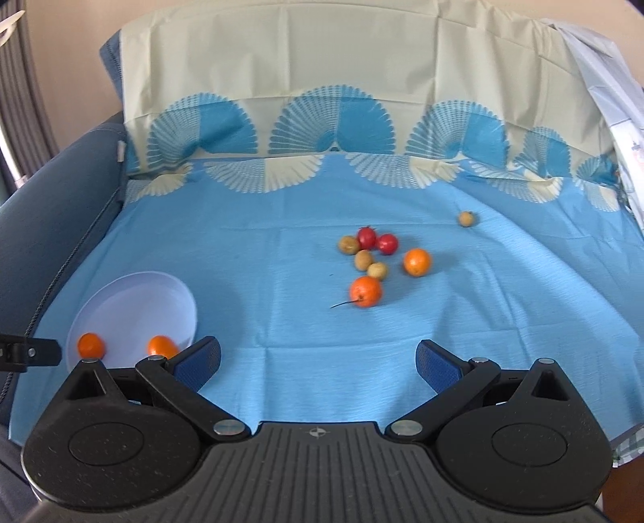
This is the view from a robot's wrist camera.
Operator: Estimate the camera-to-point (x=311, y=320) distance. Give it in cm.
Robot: 35.6
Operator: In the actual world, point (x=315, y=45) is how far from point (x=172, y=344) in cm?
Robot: 59.6
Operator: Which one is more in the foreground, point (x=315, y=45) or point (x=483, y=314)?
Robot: point (x=483, y=314)
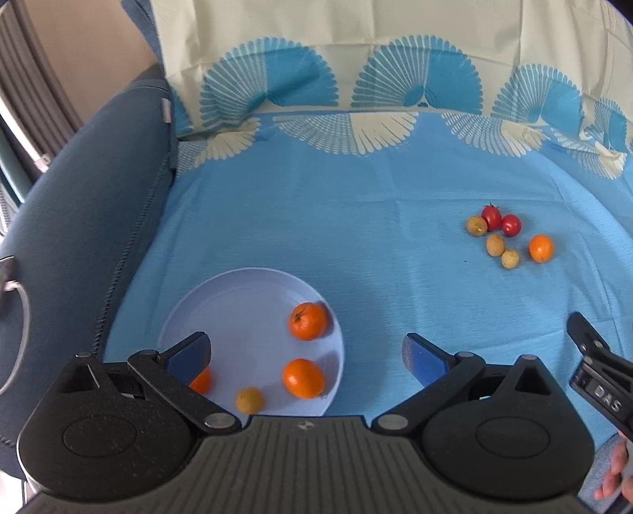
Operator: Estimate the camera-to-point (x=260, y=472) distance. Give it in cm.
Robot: 4.5
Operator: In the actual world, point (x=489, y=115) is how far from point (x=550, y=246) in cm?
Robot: 35.3
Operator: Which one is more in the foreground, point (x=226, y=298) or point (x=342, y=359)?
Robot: point (x=342, y=359)
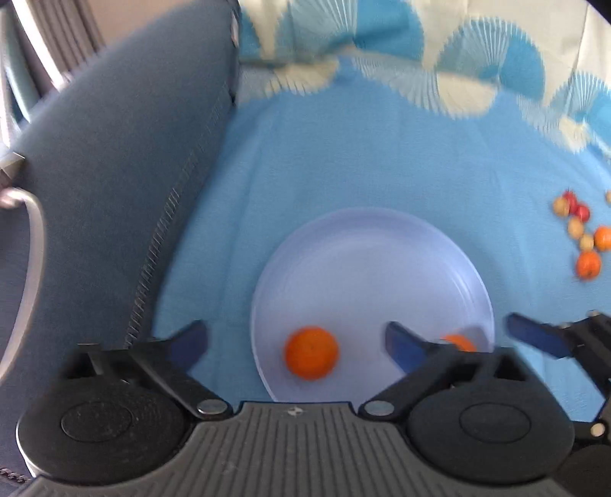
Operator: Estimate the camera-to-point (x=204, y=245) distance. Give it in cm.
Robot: 24.6
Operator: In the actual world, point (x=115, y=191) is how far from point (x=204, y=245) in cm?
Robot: 9.4
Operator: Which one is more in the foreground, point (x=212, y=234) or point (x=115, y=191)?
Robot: point (x=115, y=191)
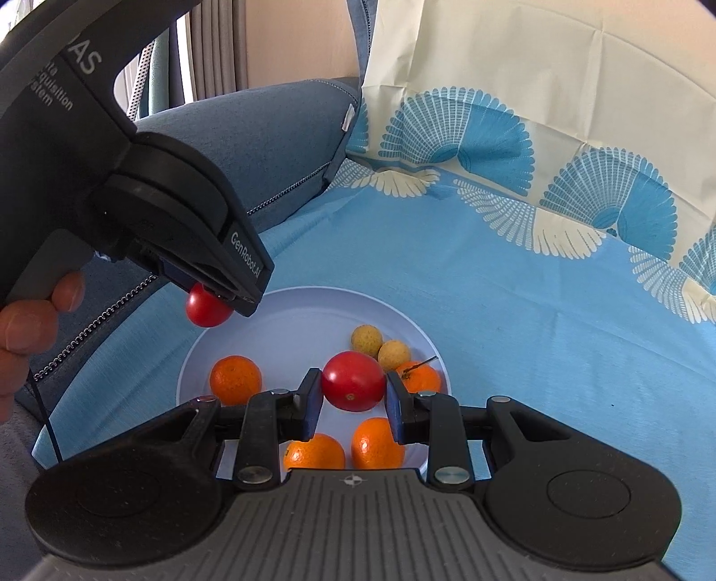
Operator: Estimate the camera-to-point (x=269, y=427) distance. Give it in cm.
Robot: 7.7
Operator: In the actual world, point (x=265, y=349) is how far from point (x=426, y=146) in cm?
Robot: 42.5
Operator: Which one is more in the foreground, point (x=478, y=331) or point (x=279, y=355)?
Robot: point (x=279, y=355)
